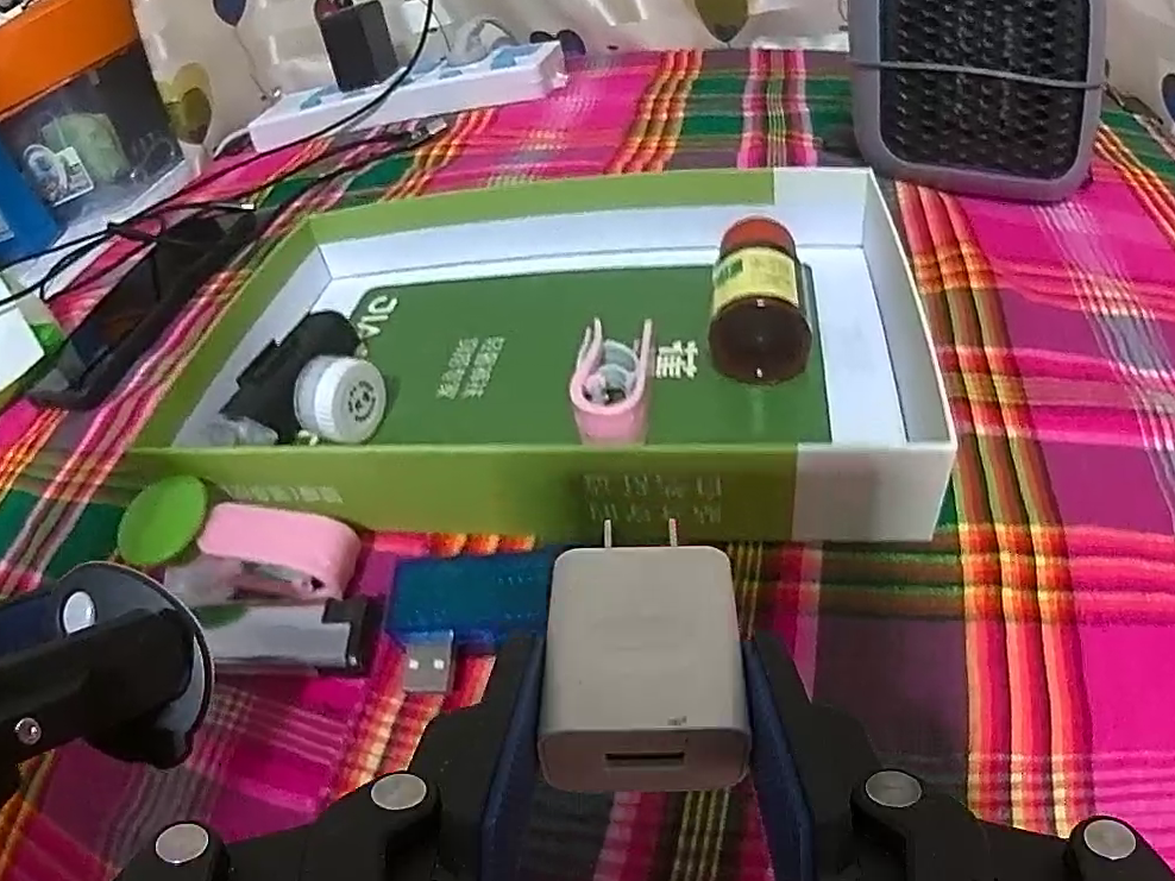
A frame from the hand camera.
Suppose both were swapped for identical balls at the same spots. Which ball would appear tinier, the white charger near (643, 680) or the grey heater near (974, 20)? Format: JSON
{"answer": "the grey heater"}
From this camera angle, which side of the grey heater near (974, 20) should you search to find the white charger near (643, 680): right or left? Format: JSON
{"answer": "left"}
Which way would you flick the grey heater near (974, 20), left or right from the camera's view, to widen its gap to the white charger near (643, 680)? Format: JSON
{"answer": "right"}
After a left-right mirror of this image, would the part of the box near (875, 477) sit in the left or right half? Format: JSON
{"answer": "left"}
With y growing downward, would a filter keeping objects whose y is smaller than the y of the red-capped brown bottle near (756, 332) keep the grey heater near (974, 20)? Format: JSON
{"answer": "yes"}
